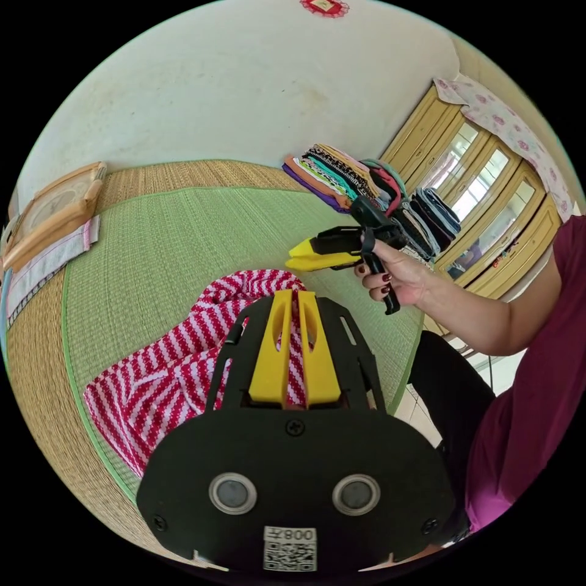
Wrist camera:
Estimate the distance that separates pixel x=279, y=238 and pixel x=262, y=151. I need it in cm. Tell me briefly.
Around 71.9 centimetres.

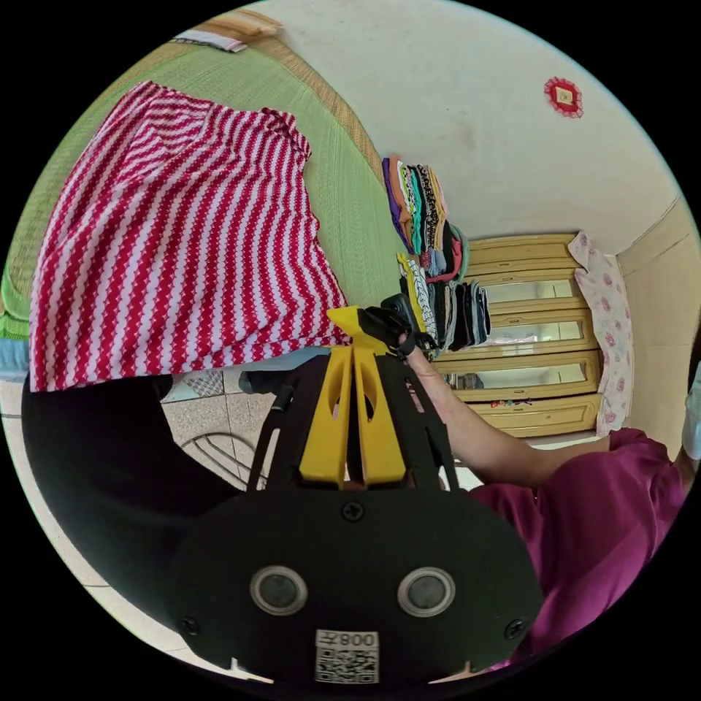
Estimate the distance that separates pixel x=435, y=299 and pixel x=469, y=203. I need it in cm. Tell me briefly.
Around 88.4 centimetres.

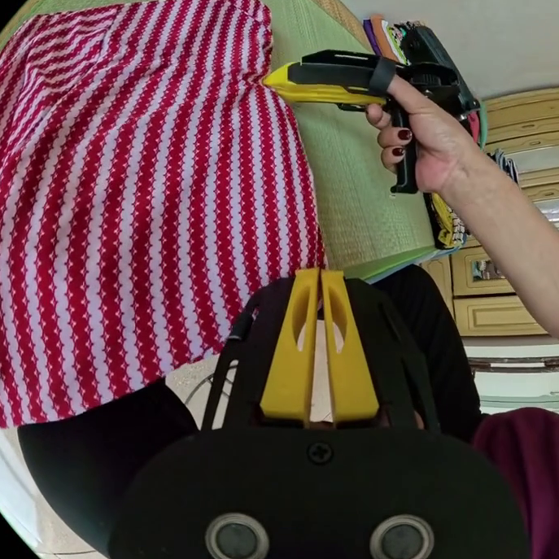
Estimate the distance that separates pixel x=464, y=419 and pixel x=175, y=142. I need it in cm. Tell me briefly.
Around 60.2 centimetres.

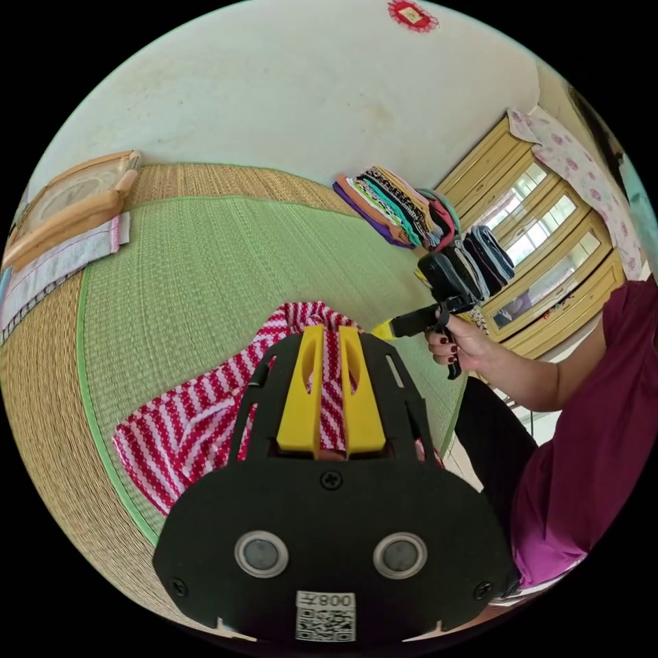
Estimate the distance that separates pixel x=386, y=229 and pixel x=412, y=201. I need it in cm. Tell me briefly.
Around 19.0 centimetres.

